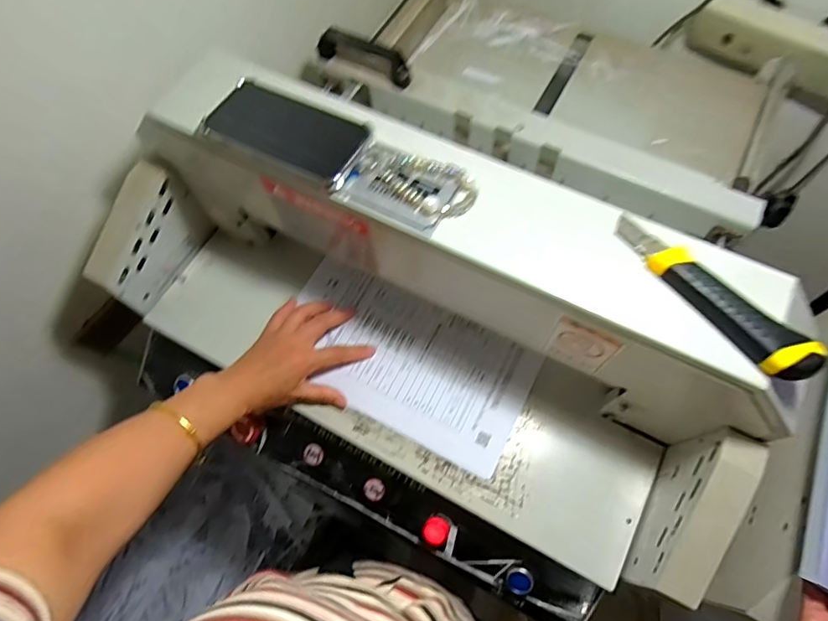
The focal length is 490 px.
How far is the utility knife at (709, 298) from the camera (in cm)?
36.7
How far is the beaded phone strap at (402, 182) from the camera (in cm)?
42.1
